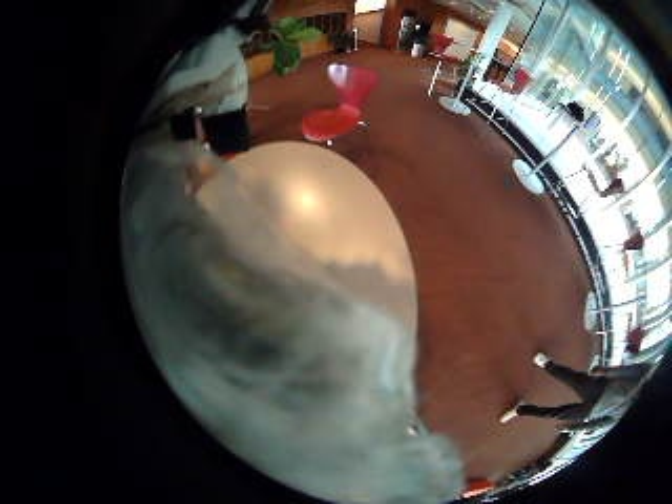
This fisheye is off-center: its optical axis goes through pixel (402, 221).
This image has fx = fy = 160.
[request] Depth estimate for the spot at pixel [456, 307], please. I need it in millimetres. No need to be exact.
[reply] 1000 millimeters
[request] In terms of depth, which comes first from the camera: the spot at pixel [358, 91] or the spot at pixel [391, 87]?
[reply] the spot at pixel [358, 91]
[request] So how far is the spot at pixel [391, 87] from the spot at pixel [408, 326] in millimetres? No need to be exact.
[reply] 3296 millimeters
